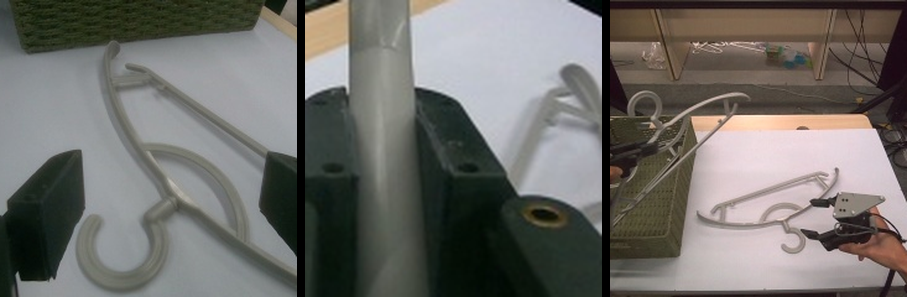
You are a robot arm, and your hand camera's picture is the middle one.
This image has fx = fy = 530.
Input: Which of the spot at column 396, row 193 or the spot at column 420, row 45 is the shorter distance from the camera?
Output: Between the spot at column 396, row 193 and the spot at column 420, row 45, the one that comes first in depth is the spot at column 396, row 193.
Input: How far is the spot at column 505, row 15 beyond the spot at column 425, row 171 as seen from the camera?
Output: The front-to-back separation from the spot at column 425, row 171 back to the spot at column 505, row 15 is 0.582 metres.
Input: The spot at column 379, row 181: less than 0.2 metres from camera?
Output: yep
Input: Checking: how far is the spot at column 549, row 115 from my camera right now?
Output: The depth of the spot at column 549, row 115 is 0.549 metres.
